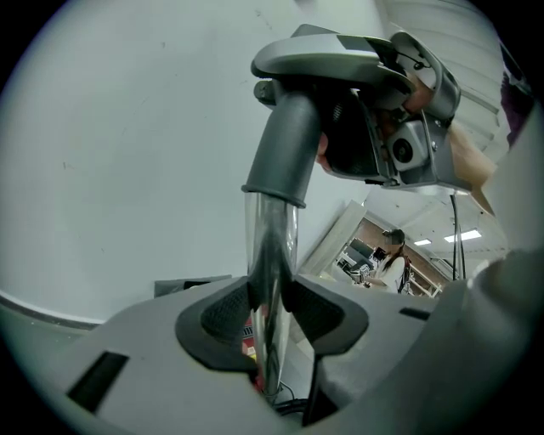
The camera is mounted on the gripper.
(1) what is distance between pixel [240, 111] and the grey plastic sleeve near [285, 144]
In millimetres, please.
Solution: About 209mm.
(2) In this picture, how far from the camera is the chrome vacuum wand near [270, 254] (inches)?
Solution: About 3.4in.
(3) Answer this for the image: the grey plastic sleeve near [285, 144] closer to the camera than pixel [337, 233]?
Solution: Yes.
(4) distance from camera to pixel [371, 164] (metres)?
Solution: About 0.091m.
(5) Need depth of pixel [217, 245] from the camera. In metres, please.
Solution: About 0.345m.
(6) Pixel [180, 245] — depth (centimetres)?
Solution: About 26.8cm.
